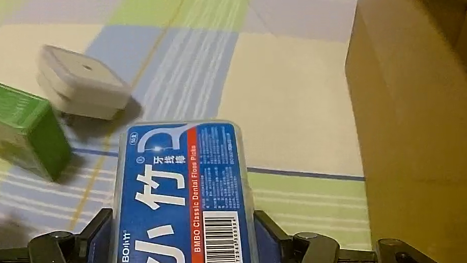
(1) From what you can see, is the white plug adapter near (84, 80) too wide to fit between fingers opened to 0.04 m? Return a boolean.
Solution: true
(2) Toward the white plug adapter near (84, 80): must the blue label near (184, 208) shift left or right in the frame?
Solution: left
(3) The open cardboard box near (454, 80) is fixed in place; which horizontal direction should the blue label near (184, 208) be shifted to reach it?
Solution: right
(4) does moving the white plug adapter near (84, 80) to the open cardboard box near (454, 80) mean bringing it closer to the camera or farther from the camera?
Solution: closer
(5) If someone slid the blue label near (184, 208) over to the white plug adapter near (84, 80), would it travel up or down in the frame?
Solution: up
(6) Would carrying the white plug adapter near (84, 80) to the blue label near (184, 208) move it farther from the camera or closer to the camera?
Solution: closer
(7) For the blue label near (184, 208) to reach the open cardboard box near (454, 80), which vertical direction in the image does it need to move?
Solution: up
